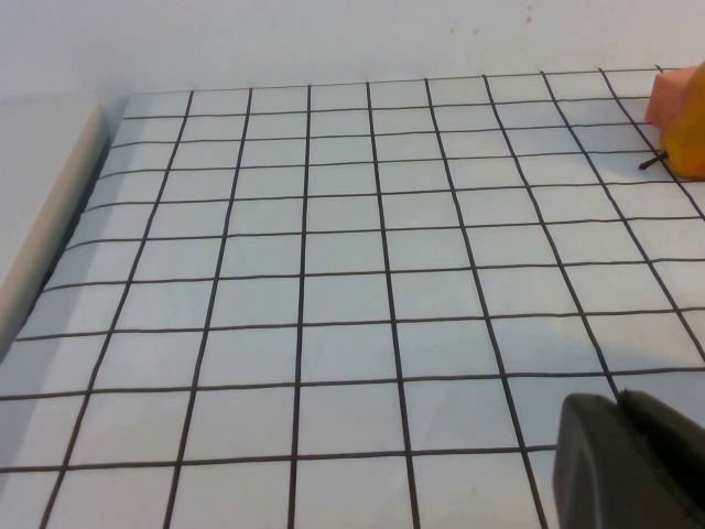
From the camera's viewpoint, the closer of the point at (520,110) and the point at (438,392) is the point at (438,392).
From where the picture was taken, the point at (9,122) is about 50.7 cm away.
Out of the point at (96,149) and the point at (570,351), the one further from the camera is the point at (96,149).
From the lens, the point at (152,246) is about 39.7 cm away.
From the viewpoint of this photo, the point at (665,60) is 56.4 cm away.
